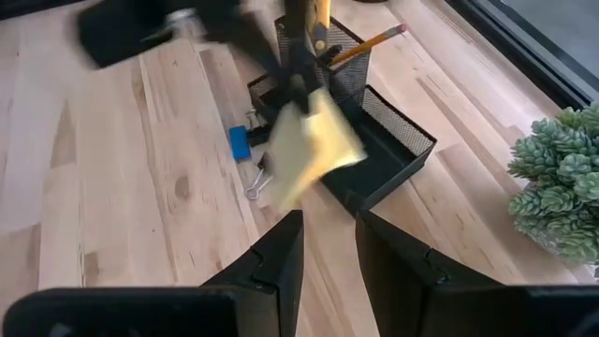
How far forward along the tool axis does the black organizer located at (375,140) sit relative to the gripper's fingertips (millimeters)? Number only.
256
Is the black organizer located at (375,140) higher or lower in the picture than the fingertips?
higher
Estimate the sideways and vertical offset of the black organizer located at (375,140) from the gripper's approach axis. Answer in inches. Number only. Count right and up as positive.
(2.9, -1.6)
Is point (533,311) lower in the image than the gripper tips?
yes
